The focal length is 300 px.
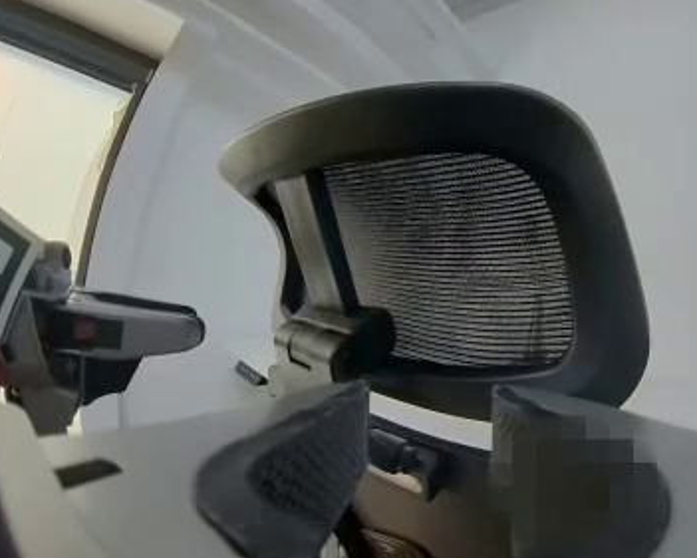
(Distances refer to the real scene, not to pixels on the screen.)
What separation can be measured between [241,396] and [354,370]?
0.897 metres

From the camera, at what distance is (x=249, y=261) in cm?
96.6

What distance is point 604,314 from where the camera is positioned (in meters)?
0.108

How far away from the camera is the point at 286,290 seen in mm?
314

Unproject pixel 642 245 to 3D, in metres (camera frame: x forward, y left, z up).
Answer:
(0.539, -0.759, 0.073)

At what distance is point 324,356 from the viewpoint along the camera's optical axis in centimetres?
16.0

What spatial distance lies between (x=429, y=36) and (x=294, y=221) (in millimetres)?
1125

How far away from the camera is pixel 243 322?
3.115 ft

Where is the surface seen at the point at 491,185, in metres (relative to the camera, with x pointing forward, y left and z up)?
(0.117, -0.062, 0.041)

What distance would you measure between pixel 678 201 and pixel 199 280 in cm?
135.2

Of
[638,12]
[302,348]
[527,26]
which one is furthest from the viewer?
[527,26]

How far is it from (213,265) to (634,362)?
37.86 inches

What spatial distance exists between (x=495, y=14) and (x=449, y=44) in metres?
0.559

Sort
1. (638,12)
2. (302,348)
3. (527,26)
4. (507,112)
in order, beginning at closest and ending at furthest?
(507,112) < (302,348) < (638,12) < (527,26)

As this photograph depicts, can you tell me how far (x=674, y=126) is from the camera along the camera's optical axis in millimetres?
452

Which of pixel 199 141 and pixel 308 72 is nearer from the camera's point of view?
pixel 199 141

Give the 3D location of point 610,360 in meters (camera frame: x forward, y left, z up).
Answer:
(0.111, -0.126, -0.046)

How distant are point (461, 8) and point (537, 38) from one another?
0.723 meters

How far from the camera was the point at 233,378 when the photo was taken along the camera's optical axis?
92.6 cm

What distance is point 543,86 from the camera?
79.0 cm

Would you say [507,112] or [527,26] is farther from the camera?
[527,26]

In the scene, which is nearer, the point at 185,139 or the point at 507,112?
the point at 507,112

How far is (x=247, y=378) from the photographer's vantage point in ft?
2.404
